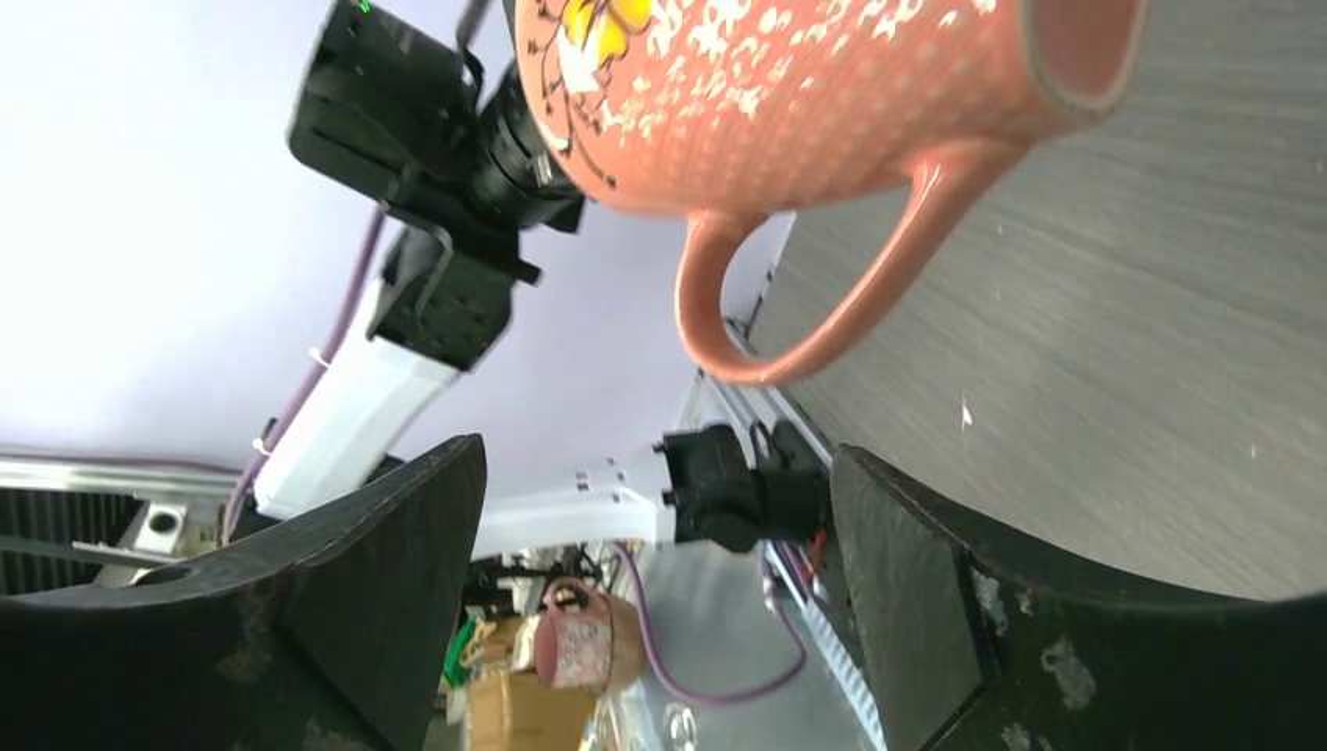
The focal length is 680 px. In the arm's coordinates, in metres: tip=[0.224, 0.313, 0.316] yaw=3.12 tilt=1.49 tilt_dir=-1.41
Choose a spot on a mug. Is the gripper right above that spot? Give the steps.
Mug: pixel (730, 110)
Where the gripper would land: right of the image
Offset right in the image ≈ 0.055 m (as if seen from straight overhead; perspective puts the point's pixel left of the landing spot)
Offset up in the image ≈ 0.045 m
Image right, in the arm's axes = (cos(yaw), sin(yaw)) = (cos(3.12), sin(3.12)) = (-1.000, 0.022)
Image up, in the arm's axes = (-sin(yaw), cos(yaw)) = (-0.022, -1.000)
Move = offset right × image right + offset up × image up = 0.055 × (-1.000, 0.022) + 0.045 × (-0.022, -1.000) = (-0.056, -0.044) m
New position = tip + move = (0.224, 0.313) + (-0.056, -0.044) = (0.168, 0.269) m
Length of the move = √((-0.056)² + (-0.044)²) = 0.071 m
Lined up (within 0.02 m)? 0.071 ≥ 0.02, so no
